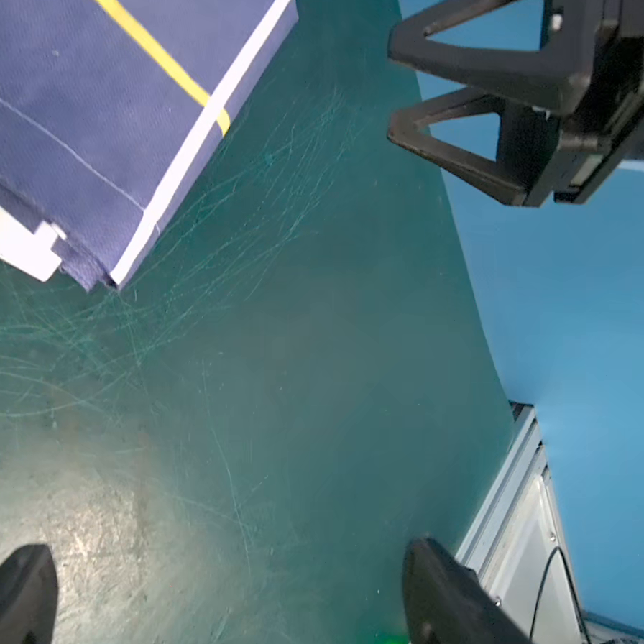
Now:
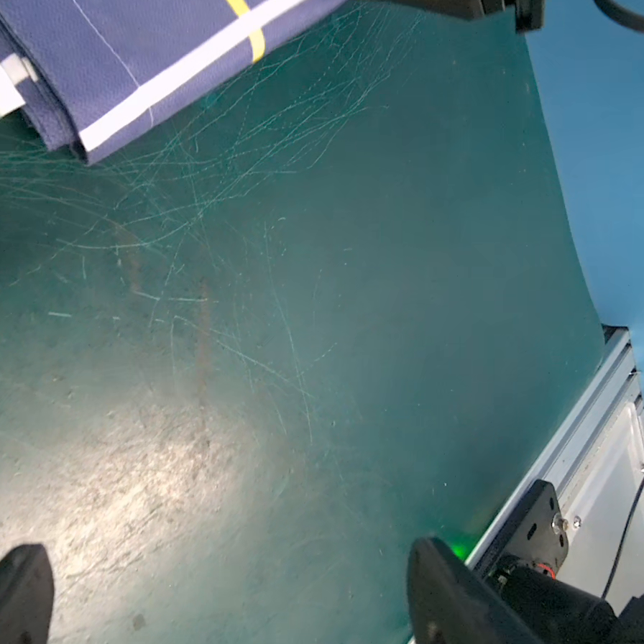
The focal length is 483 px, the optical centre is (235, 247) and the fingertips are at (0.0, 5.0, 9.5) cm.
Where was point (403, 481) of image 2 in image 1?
[339, 595]
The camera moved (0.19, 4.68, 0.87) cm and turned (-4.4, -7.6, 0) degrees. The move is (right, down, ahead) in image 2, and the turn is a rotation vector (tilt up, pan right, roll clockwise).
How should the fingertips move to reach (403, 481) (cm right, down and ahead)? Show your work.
Match in image 1: (339, 595)
Lens distortion: small, but non-square pixels can throw off triangulation
Depth by eye ~ 29.9 cm
Right of the camera ~ 10.4 cm
Down from the camera ~ 13.5 cm
Offset = (right, down, depth) - fingertips = (10.4, 13.5, 29.9) - (0.0, 5.0, 9.5) = (10.4, 8.5, 20.4) cm
Would closing now pinch that exact spot? no
